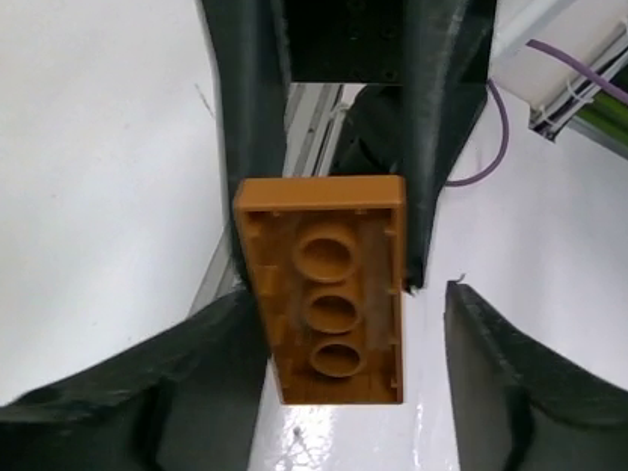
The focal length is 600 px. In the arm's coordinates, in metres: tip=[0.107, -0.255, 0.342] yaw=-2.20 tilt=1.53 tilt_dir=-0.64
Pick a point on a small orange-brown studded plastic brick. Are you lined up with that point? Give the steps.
Small orange-brown studded plastic brick: pixel (323, 239)
Spot straight below the gripper: (354, 292)
Error right in the picture: about -0.017 m
Error up in the picture: about -0.002 m
Picture right, in the arm's axes = (cos(yaw), sin(yaw)) = (cos(-2.20), sin(-2.20)) = (-0.589, -0.808)
Picture up, in the arm's axes = (-sin(yaw), cos(yaw)) = (0.808, -0.589)
Move = error right * picture right + error up * picture up = -0.017 * (-0.589, -0.808) + (-0.002) * (0.808, -0.589) = (0.008, 0.015) m
Goal = tip + move = (0.107, -0.255) + (0.008, 0.015) = (0.115, -0.240) m
Distance to move = sqrt(0.008^2 + 0.015^2) = 0.017 m
Lined up (within 0.02 m)? 0.017 < 0.02, so yes
